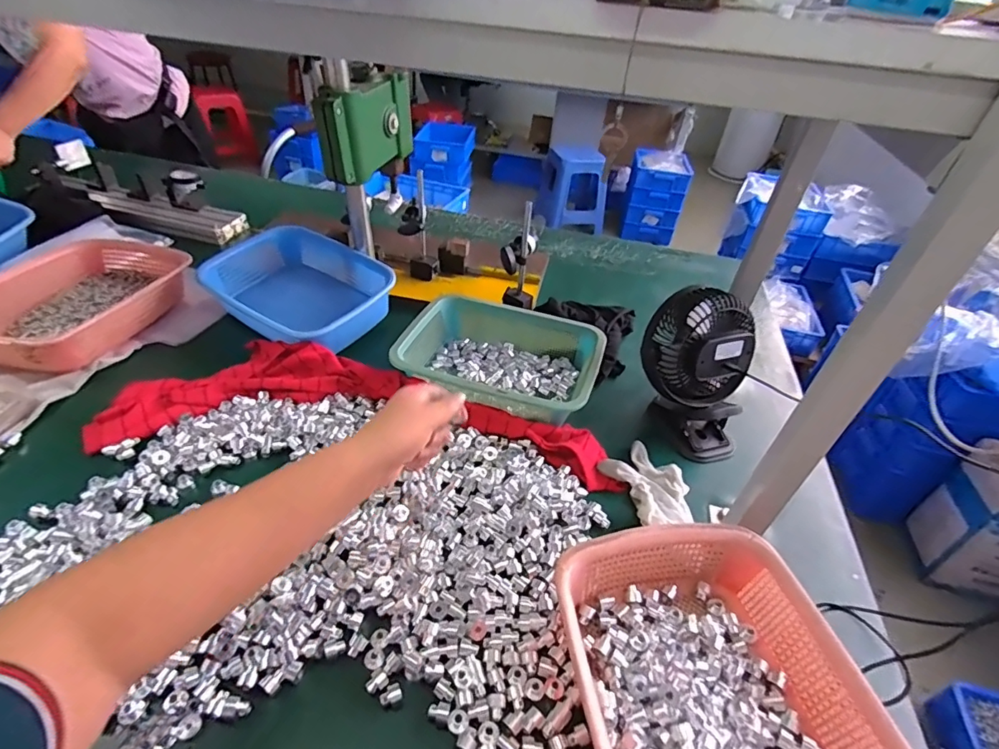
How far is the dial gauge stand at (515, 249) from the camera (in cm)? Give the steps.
Opposite edges: (526, 201), (526, 309)
True span ≈ 17.6 cm
Apparent span = 309 − 201 = 108 px
Focal length ≈ 490 px
Depth = focal length × true span / apparent span = 490 × 17.6 / 108 = 79.9 cm
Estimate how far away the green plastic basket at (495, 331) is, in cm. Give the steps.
Opposite edges: (396, 339), (593, 388)
True span ≈ 29.5 cm
Apparent span = √((593 − 396)² + (388 − 339)²) = 203 px
Depth = focal length × true span / apparent span = 490 × 29.5 / 203 = 71.2 cm
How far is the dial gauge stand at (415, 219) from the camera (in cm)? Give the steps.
Opposite edges: (417, 173), (433, 278)
True span ≈ 18.8 cm
Apparent span = √((433 − 417)² + (278 − 173)²) = 106 px
Depth = focal length × true span / apparent span = 490 × 18.8 / 106 = 86.9 cm
